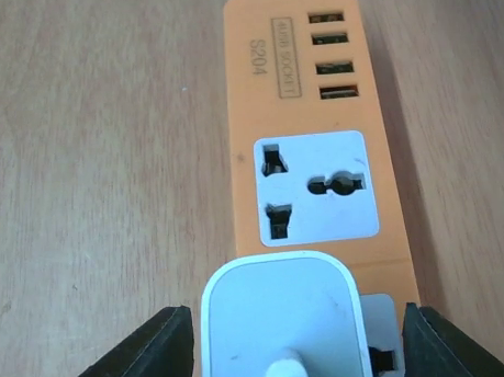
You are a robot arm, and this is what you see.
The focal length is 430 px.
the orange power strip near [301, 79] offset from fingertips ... right by 0.001 meters, up by 0.040 meters, forward by 0.069 meters
